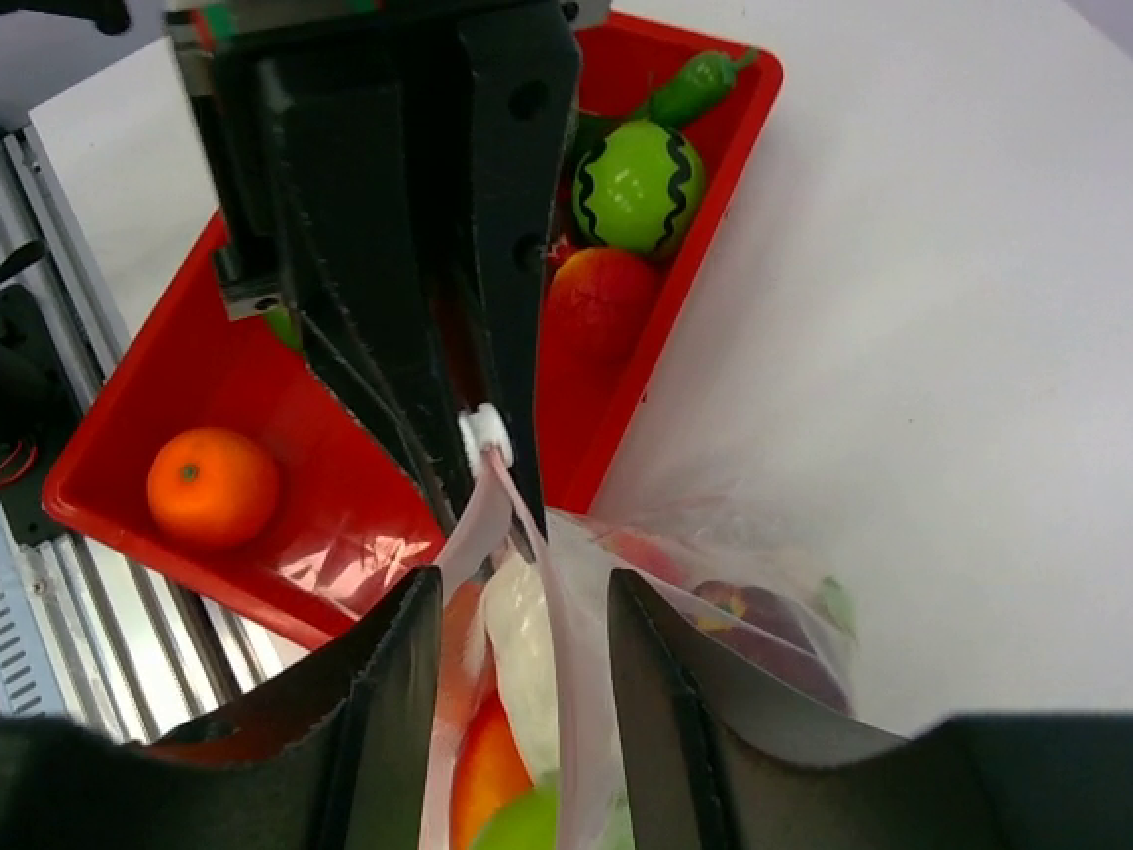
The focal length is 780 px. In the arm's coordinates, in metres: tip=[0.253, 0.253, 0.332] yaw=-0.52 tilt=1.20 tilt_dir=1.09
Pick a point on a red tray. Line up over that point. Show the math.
Red tray: pixel (350, 528)
Where the gripper would land: (537, 609)
Error right in the image ≈ -0.145 m
Error up in the image ≈ 0.100 m
Image right, in the arm's axes = (cos(yaw), sin(yaw)) = (cos(-0.52), sin(-0.52)) = (0.868, -0.497)
Image up, in the arm's axes = (-sin(yaw), cos(yaw)) = (0.497, 0.868)
Move = error right · image right + error up · image up = -0.145 · (0.868, -0.497) + 0.100 · (0.497, 0.868) = (-0.076, 0.159) m
Goal = tip + move = (0.253, 0.253) + (-0.076, 0.159) = (0.177, 0.412) m
Length of the move = √((-0.076)² + 0.159²) = 0.176 m
Lined up to begin with (within 0.02 m)? 0.176 ≥ 0.02, so no
